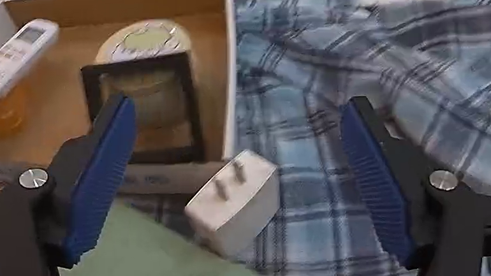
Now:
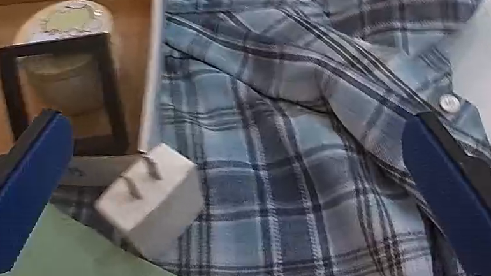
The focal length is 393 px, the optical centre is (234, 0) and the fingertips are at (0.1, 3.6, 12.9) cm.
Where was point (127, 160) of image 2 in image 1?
[211, 167]
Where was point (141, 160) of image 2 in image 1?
[227, 165]
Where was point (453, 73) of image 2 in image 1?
out of view
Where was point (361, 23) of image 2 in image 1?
[418, 37]
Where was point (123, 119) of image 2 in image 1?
[202, 131]
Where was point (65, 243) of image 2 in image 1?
[147, 245]
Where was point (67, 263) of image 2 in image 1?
[149, 262]
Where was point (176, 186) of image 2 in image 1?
[259, 188]
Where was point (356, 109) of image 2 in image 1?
[417, 116]
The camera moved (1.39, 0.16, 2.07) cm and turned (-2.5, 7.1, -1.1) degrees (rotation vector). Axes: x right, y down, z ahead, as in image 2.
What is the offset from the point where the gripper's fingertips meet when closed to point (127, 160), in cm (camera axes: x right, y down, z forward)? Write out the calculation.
Same point in image 1: (211, 167)
Lens distortion: too large to triangulate
Depth by eye: about 17.0 cm
Right of the camera: about -5.0 cm
Down from the camera: about 7.6 cm
Offset = (right, down, depth) - fingertips = (-5.0, 7.6, 17.0) - (0.1, 3.6, 12.9) = (-5.1, 4.0, 4.1) cm
Between the fingers? no
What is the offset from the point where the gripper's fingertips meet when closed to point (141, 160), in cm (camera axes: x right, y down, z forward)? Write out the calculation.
Same point in image 1: (227, 165)
Lens distortion: too large to triangulate
Depth by eye: about 16.2 cm
Right of the camera: about -4.2 cm
Down from the camera: about 7.2 cm
Offset = (right, down, depth) - fingertips = (-4.2, 7.2, 16.2) - (0.1, 3.6, 12.9) = (-4.3, 3.6, 3.3) cm
Between the fingers? no
